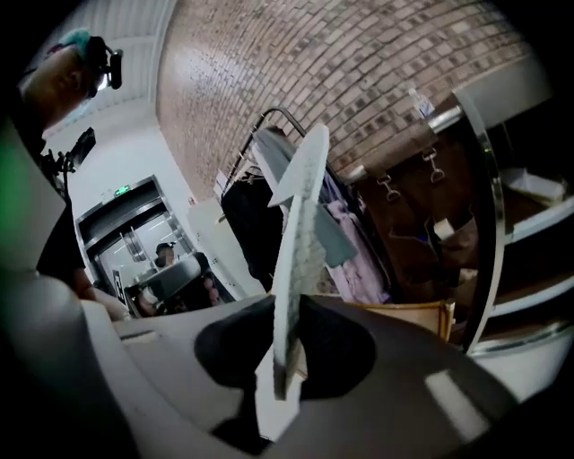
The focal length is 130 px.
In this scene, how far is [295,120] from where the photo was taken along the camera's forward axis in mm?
483

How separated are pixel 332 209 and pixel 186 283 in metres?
0.462

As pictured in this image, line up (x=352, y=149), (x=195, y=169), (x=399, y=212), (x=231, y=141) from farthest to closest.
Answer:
(x=195, y=169), (x=231, y=141), (x=352, y=149), (x=399, y=212)

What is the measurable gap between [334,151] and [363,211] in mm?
364

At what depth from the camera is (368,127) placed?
0.491 m

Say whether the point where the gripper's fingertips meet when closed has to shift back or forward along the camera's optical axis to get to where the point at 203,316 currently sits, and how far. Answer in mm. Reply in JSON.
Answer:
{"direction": "back", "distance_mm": 47}

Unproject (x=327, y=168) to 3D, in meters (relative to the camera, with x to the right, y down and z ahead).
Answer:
(0.159, -0.243, 0.506)

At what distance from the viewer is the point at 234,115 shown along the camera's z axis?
0.881 m

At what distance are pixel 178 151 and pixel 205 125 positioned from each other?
1492 millimetres

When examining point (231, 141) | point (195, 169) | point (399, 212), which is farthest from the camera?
point (195, 169)

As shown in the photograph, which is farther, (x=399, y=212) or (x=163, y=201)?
(x=163, y=201)

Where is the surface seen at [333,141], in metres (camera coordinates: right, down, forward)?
(0.237, -0.467, 0.623)

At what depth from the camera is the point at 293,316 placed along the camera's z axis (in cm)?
9.7

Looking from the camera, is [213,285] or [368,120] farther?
[368,120]

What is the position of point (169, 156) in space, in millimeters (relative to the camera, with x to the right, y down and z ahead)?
(-2615, -1618, 2213)

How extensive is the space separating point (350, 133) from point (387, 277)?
68.6cm

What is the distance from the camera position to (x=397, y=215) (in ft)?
0.893

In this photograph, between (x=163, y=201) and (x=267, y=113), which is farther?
(x=163, y=201)

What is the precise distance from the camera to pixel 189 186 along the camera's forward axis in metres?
2.332

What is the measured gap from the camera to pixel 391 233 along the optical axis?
30.6 centimetres

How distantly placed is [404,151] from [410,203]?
4.52 inches

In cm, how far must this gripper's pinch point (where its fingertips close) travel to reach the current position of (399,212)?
32.5

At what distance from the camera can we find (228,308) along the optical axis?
7.4cm

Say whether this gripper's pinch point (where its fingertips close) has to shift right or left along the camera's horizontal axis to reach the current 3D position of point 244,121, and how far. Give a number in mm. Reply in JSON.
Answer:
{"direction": "left", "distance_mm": 336}

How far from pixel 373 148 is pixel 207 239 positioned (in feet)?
6.213

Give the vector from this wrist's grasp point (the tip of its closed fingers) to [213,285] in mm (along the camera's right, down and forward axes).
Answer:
(-97, 24, 59)

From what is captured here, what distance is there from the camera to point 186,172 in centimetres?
214.7
